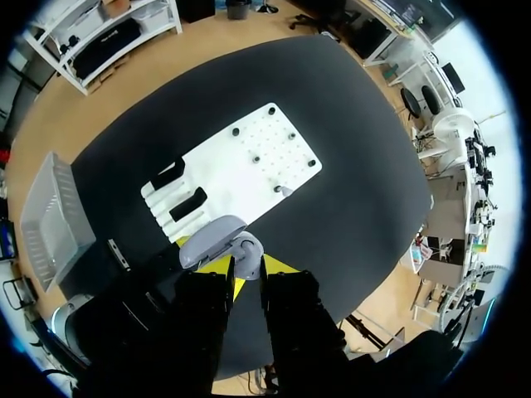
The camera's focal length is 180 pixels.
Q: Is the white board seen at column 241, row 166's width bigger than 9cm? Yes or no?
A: yes
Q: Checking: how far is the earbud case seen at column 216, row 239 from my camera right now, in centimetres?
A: 9.4cm
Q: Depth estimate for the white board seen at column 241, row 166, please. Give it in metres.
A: 0.289m
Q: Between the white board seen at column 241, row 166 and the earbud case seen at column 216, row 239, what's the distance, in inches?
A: 8.2in
